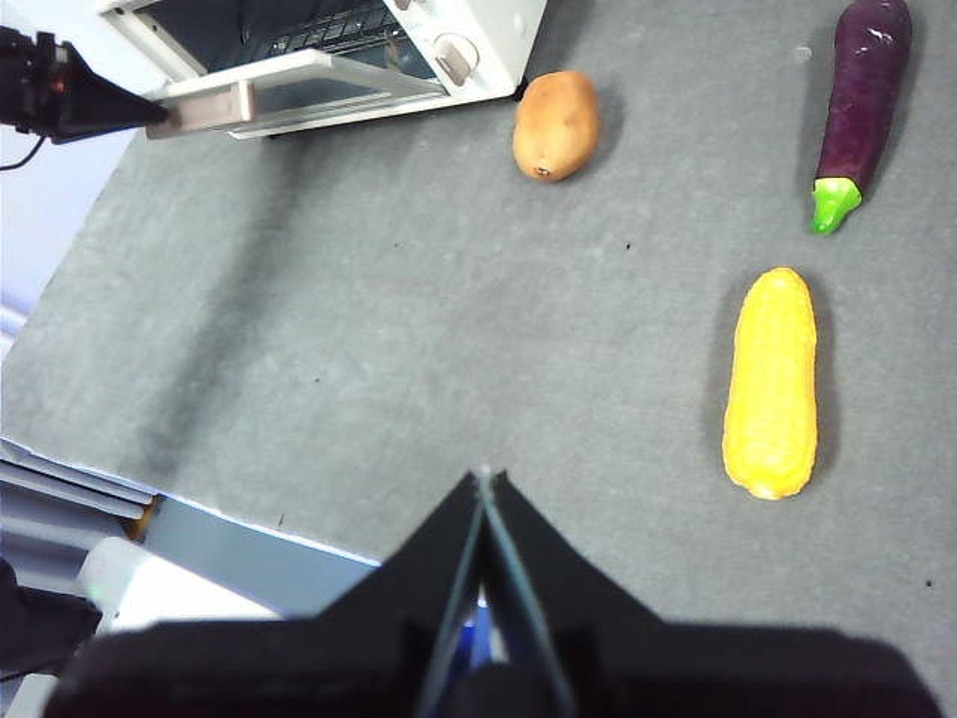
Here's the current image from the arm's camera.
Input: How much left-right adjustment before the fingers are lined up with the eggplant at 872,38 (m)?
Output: right 0.230 meters
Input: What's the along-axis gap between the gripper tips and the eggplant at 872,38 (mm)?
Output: 332 millimeters
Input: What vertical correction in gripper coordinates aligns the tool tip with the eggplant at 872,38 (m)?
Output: up 0.104 meters
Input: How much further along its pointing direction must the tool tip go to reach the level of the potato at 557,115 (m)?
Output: 0.400 meters
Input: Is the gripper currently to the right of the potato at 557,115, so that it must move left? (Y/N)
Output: N
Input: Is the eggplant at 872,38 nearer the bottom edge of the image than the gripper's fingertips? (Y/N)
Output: N
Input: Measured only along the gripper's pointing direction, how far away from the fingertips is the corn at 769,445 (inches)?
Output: 7.3 inches
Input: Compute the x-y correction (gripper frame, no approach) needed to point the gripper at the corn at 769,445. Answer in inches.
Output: right 5.5 inches; down 3.6 inches
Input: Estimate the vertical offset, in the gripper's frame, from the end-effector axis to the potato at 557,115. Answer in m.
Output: up 0.058 meters
